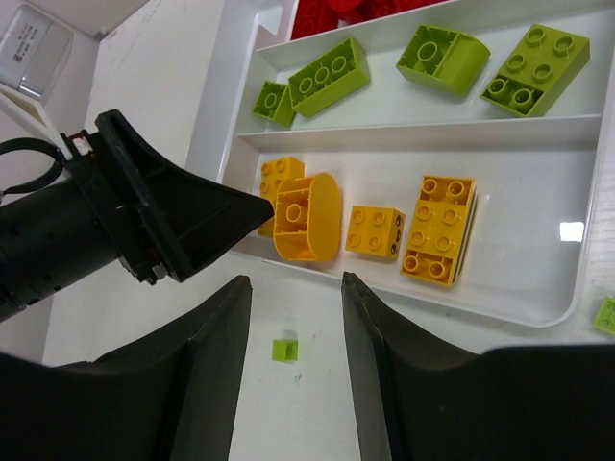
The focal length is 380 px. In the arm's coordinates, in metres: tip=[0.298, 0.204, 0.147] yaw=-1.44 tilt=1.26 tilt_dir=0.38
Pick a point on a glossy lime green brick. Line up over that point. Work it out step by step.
Glossy lime green brick: at (550, 57)
Spot straight below the gripper: (424, 307)
Gap right in the picture: about 0.096 m
Gap up in the picture: about 0.123 m
Picture right, in the arm's axes = (cos(yaw), sin(yaw)) = (cos(-1.44), sin(-1.44)) = (0.130, -0.991)
Picture up, in the arm's axes = (-sin(yaw), cos(yaw)) = (0.991, 0.130)
Move = gap right * picture right + gap up * picture up = 0.096 * (0.130, -0.991) + 0.123 * (0.991, 0.130) = (0.134, -0.079) m
New position = tip + move = (0.298, 0.204) + (0.134, -0.079) = (0.432, 0.125) m
Distance to move = sqrt(0.134^2 + (-0.079)^2) = 0.156 m
Already lined up (within 0.02 m)? 0.156 >= 0.02, so no
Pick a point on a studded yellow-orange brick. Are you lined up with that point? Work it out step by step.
Studded yellow-orange brick: at (377, 228)
Spot straight below the gripper: (424, 307)
Gap right in the picture: about -0.016 m
Gap up in the picture: about 0.050 m
Picture right, in the arm's axes = (cos(yaw), sin(yaw)) = (cos(-1.44), sin(-1.44)) = (0.130, -0.991)
Picture up, in the arm's axes = (-sin(yaw), cos(yaw)) = (0.991, 0.130)
Move = gap right * picture right + gap up * picture up = -0.016 * (0.130, -0.991) + 0.050 * (0.991, 0.130) = (0.047, 0.022) m
New position = tip + move = (0.298, 0.204) + (0.047, 0.022) = (0.345, 0.226) m
Distance to move = sqrt(0.047^2 + 0.022^2) = 0.052 m
Lined up (within 0.02 m)? 0.052 >= 0.02, so no
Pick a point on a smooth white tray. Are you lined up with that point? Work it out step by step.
Smooth white tray: at (532, 167)
Spot straight below the gripper: (424, 307)
Gap right in the picture: about 0.075 m
Gap up in the picture: about 0.073 m
Picture right, in the arm's axes = (cos(yaw), sin(yaw)) = (cos(-1.44), sin(-1.44)) = (0.130, -0.991)
Picture up, in the arm's axes = (-sin(yaw), cos(yaw)) = (0.991, 0.130)
Move = gap right * picture right + gap up * picture up = 0.075 * (0.130, -0.991) + 0.073 * (0.991, 0.130) = (0.082, -0.065) m
New position = tip + move = (0.298, 0.204) + (0.082, -0.065) = (0.380, 0.139) m
Distance to move = sqrt(0.082^2 + (-0.065)^2) = 0.105 m
Lined up (within 0.02 m)? 0.105 >= 0.02, so no
